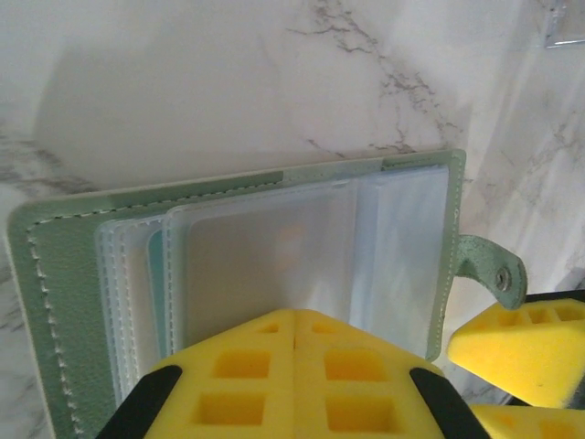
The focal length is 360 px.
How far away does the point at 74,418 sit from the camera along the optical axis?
0.241ft

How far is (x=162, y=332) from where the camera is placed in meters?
0.080

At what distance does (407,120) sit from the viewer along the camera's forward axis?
0.130 m

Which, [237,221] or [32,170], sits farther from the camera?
[237,221]

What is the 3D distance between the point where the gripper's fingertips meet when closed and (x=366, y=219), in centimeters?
4.5

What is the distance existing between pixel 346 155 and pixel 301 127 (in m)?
0.021

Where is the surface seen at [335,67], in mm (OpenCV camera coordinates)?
(13, -43, 102)

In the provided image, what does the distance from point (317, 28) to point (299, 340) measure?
0.078 metres

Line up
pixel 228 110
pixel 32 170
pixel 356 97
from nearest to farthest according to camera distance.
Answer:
pixel 32 170, pixel 228 110, pixel 356 97

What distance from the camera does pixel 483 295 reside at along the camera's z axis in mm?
226

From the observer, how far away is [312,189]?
10.1 cm

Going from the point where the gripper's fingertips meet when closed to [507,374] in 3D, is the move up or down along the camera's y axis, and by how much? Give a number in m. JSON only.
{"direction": "down", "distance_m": 0.043}

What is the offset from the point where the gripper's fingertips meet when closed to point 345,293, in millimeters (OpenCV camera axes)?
(17, -4, 26)

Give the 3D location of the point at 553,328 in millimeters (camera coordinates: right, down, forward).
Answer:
(111, 47, 149)

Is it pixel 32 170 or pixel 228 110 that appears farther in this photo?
pixel 228 110

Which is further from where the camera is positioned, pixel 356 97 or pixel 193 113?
pixel 356 97

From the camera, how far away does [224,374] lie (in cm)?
7.2

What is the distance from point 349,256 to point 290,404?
0.224 ft

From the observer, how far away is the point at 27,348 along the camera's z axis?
6.6 cm

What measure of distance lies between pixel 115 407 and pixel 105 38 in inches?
2.99

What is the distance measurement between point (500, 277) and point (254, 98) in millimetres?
132

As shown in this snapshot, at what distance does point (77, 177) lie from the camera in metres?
0.066

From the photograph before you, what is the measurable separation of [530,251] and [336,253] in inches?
9.30

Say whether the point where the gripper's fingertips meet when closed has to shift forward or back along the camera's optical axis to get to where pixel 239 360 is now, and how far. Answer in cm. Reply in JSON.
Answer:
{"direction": "back", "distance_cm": 2.3}

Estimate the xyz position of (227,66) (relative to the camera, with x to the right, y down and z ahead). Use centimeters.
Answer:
(-1.4, -3.4, 8.0)

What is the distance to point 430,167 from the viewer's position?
0.470 ft

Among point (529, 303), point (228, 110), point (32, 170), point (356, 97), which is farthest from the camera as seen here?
point (529, 303)
